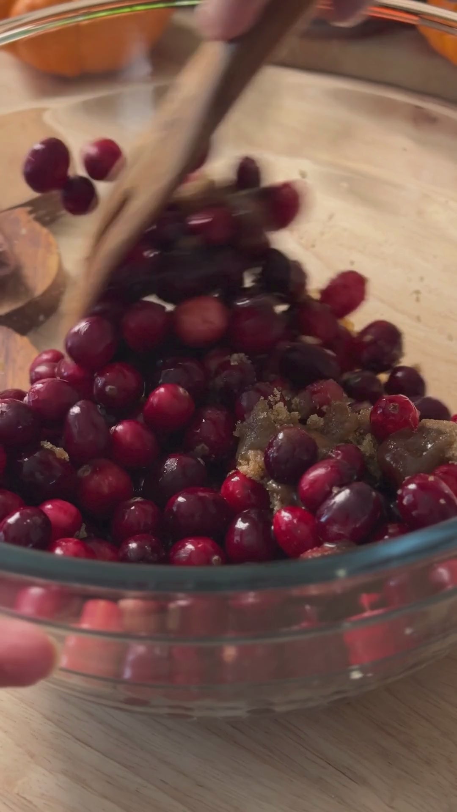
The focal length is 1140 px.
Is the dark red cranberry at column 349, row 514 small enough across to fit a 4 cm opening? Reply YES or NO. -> YES
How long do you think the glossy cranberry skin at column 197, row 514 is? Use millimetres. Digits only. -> 18
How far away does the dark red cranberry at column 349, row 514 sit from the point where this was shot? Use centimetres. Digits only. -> 29
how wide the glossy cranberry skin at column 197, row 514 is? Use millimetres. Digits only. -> 13
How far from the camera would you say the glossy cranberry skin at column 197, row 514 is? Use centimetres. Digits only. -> 31
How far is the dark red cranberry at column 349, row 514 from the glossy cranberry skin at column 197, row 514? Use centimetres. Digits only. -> 5
